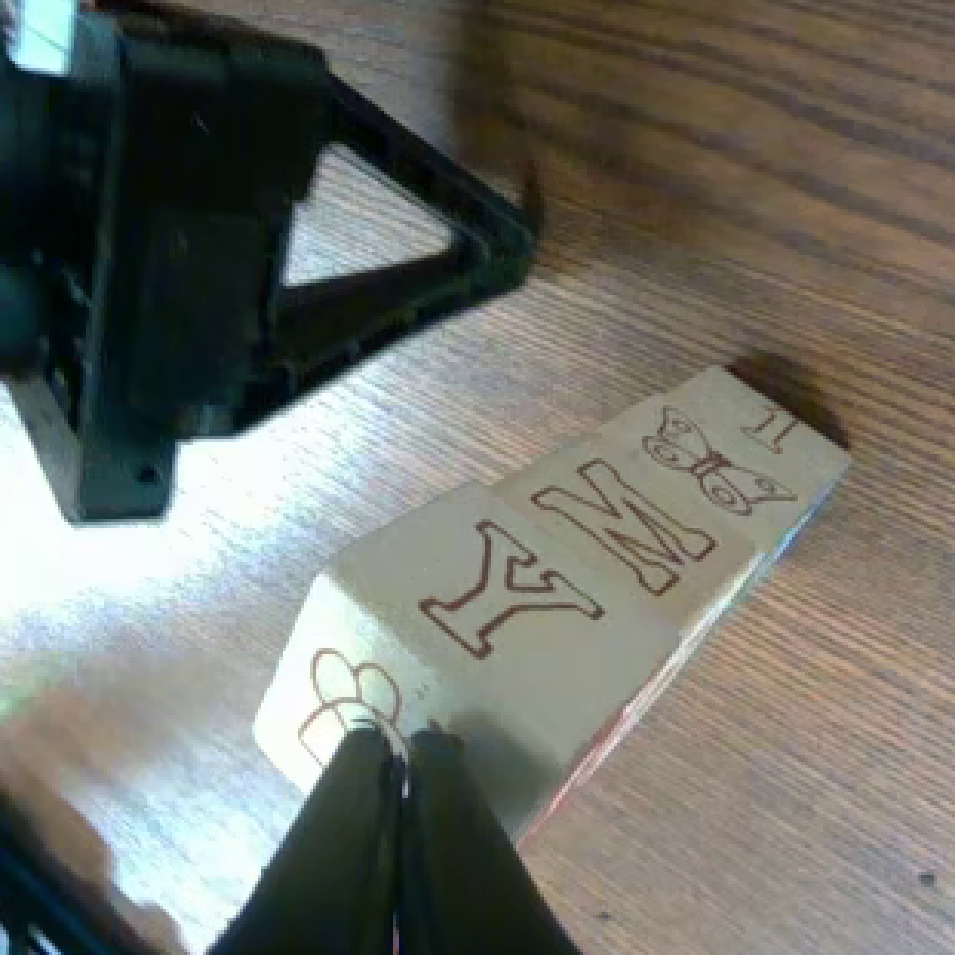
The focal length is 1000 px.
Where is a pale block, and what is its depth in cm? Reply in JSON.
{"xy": [471, 634], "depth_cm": 10.2}
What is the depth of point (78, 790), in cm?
37.4
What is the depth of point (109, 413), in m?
0.13
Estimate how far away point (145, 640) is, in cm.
32.7
